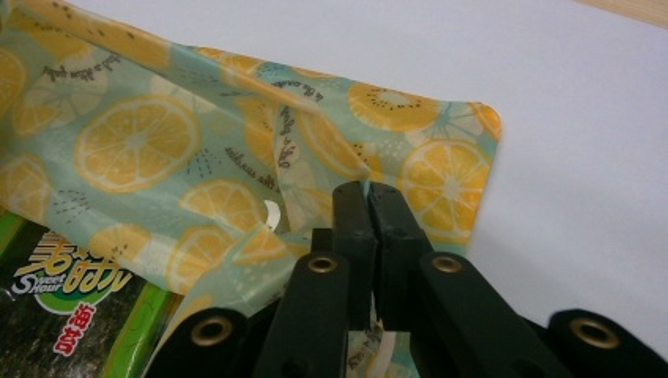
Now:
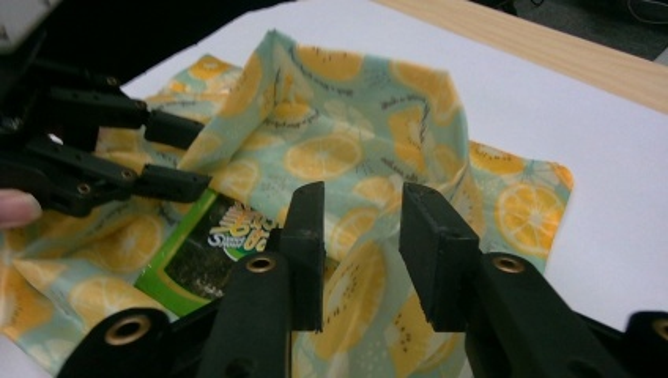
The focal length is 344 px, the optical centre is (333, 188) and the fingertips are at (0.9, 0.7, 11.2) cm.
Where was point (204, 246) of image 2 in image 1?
[10, 296]
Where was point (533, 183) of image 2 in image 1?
[448, 137]
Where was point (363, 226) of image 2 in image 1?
[211, 246]
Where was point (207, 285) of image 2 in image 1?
[13, 355]
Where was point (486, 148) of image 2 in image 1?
[387, 94]
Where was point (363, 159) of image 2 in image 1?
[198, 149]
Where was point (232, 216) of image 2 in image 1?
[47, 245]
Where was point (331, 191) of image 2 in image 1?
[153, 206]
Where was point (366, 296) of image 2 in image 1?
out of view
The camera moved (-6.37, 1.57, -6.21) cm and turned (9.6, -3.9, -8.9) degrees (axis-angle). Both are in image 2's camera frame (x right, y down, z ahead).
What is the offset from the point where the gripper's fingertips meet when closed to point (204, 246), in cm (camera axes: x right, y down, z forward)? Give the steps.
Match in image 1: (10, 296)
Lens distortion: small
Without the rotation = (10, 296) rotated by (-9.6, 3.9, 8.9) degrees = (19, 303)
Shift in x = 19 - 204 = -185 px
Pixels from centre = 19 - 333 = -314 px
Depth = (focal length · move right - pixels from centre · move ahead) / shift = (344 · (-6.37) - (-314) · (-6.21)) / (-185) = (-2191.28 - 1949.94) / (-185) = -4141.22 / (-185) = 22.4 cm
Right of the camera = (x - centre x) · depth / focal length = (204 - 333) · 22.4 / 344 = -8.4 cm
Down from the camera = (y - centre y) · depth / focal length = (246 - 188) · 22.4 / 344 = 3.8 cm
From the fingertips = (right, down, depth) - fingertips = (-8.4, 3.8, 22.4) - (0.9, 0.7, 11.2) = (-9.3, 3.1, 11.2) cm
Would closing now pinch that exact spot? no
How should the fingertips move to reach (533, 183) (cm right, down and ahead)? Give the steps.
Match in image 1: (448, 137)
Lens distortion: small
Without the rotation = (448, 137) rotated by (-9.6, 3.9, 8.9) degrees = (476, 215)
Shift in x = 476 - 533 = -57 px
Pixels from centre = 476 - 333 = 143 px
Depth = (focal length · move right - pixels from centre · move ahead) / shift = (344 · (-6.37) - 143 · (-6.21)) / (-57) = (-2191.28 - (-888.03)) / (-57) = -1303.25 / (-57) = 22.9 cm
Right of the camera = (x - centre x) · depth / focal length = (533 - 333) · 22.9 / 344 = 13.3 cm
Down from the camera = (y - centre y) · depth / focal length = (183 - 188) · 22.9 / 344 = -0.3 cm
From the fingertips = (right, down, depth) - fingertips = (13.3, -0.3, 22.9) - (0.9, 0.7, 11.2) = (12.4, -1.0, 11.7) cm
Would closing now pinch that exact spot? no
